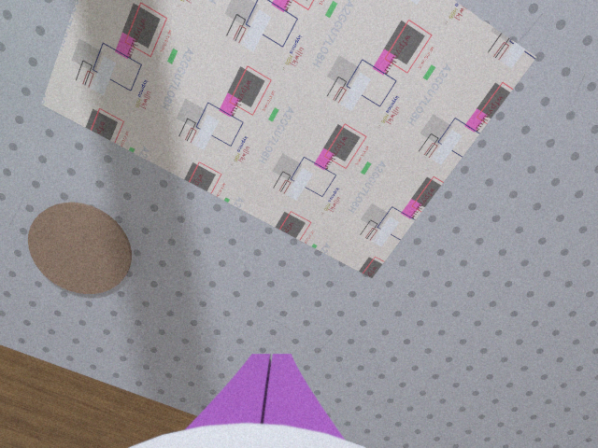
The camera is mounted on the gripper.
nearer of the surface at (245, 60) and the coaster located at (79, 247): The surface at (245, 60).
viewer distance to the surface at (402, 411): 0.459m.
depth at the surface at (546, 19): 0.313m.
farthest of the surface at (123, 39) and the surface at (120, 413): The surface at (120, 413).
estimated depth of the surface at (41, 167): 0.362m.
